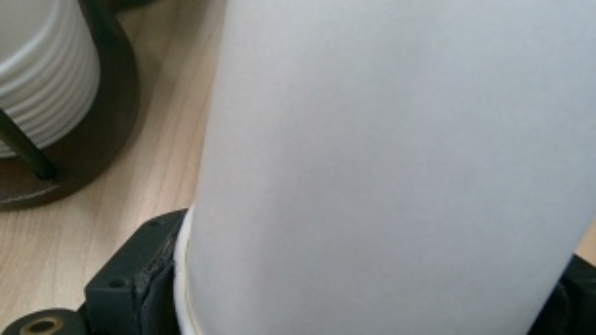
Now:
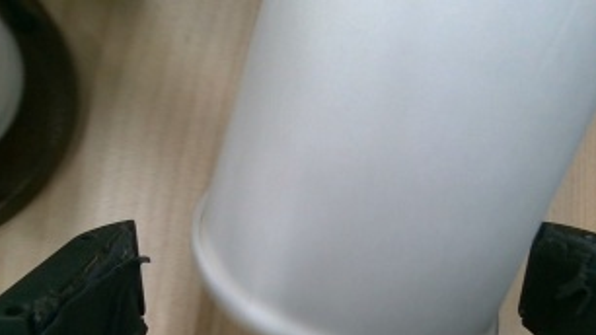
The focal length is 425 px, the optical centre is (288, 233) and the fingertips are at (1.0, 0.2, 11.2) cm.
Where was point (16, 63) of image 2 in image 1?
[96, 67]
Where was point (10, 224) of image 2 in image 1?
[72, 197]
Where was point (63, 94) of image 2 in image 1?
[130, 95]
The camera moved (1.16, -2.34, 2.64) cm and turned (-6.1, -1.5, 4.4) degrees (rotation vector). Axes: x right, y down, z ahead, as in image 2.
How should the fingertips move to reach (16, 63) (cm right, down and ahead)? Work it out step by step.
In image 1: (96, 67)
Lens distortion: small
Without the rotation = (96, 67) rotated by (6.1, 1.5, -4.4) degrees = (86, 31)
Disparity in x = 86 - 16 = 70 px
Pixels from centre = 86 - 288 = -202 px
Depth = (focal length * move right - pixels from centre * move ahead) / disparity = (425 * 1.16 - (-202) * 2.64) / 70 = (493 - (-533.28)) / 70 = 1026.28 / 70 = 14.7 cm
Right of the camera: about -9.5 cm
Down from the camera: about -6.0 cm
Offset = (right, down, depth) - fingertips = (-9.5, -6.0, 14.7) - (1.0, 0.2, 11.2) = (-10.5, -6.2, 3.5) cm
Between the fingers? no
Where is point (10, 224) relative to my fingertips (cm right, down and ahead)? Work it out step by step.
In image 1: (72, 197)
Lens distortion: small
Without the rotation = (72, 197) rotated by (6.1, 1.5, -4.4) degrees = (79, 168)
Disparity in x = 79 - 10 = 69 px
Pixels from centre = 79 - 288 = -209 px
Depth = (focal length * move right - pixels from centre * move ahead) / disparity = (425 * 1.16 - (-209) * 2.64) / 69 = (493 - (-551.76)) / 69 = 1044.76 / 69 = 15.1 cm
Right of the camera = (x - centre x) * depth / focal length = (10 - 288) * 15.1 / 425 = -9.9 cm
Down from the camera = (y - centre y) * depth / focal length = (224 - 233) * 15.1 / 425 = -0.3 cm
Offset = (right, down, depth) - fingertips = (-9.9, -0.3, 15.1) - (1.0, 0.2, 11.2) = (-10.9, -0.5, 3.9) cm
Between the fingers? no
